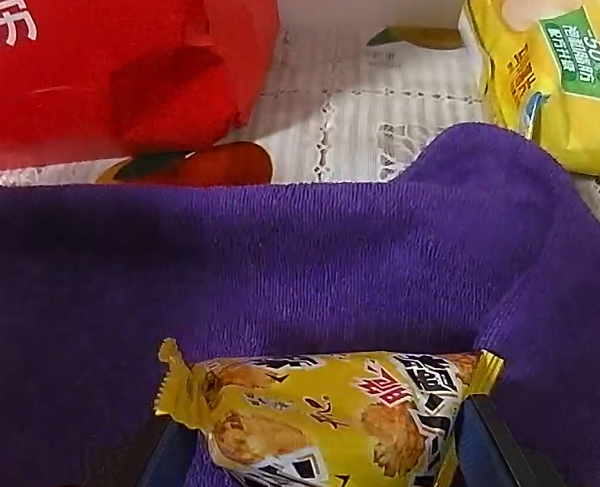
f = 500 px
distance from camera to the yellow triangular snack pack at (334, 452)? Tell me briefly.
The z-distance from the camera to the yellow triangular snack pack at (334, 452) is 9.0 cm.
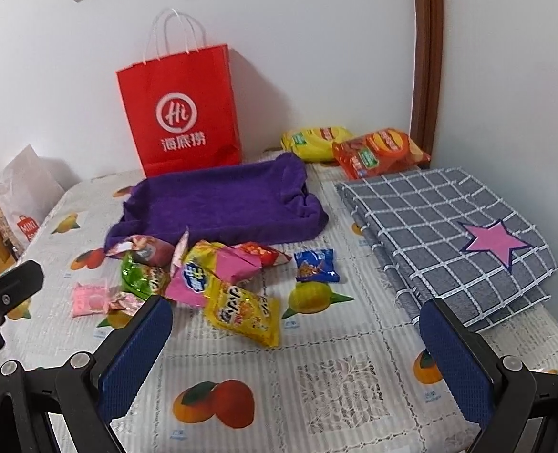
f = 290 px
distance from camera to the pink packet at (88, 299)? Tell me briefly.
The z-distance from the camera to the pink packet at (88, 299) is 33.5 cm.
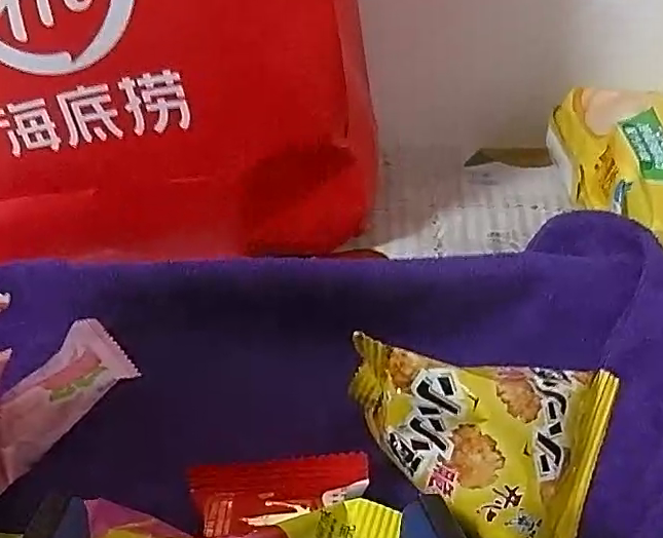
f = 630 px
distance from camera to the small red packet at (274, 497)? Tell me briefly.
The z-distance from the camera to the small red packet at (274, 497) is 17.5 cm.
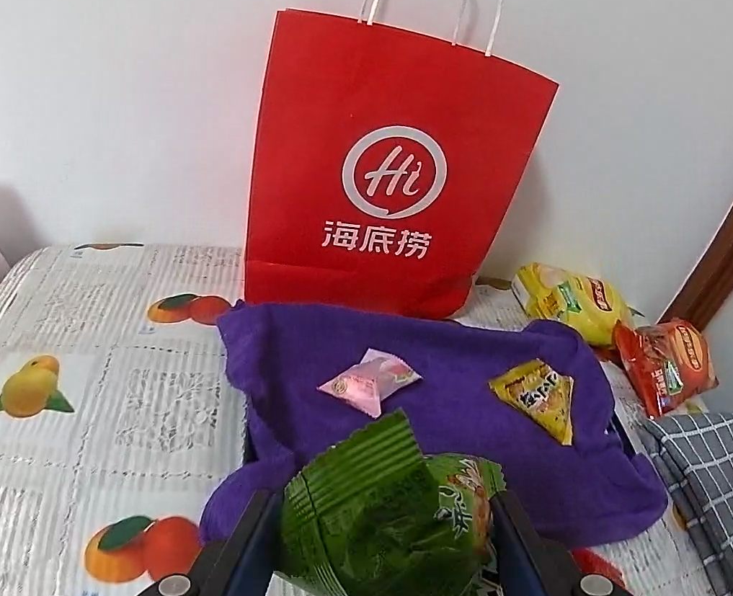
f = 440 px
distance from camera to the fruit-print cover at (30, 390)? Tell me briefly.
The z-distance from the camera to the fruit-print cover at (30, 390) is 27.9 cm.
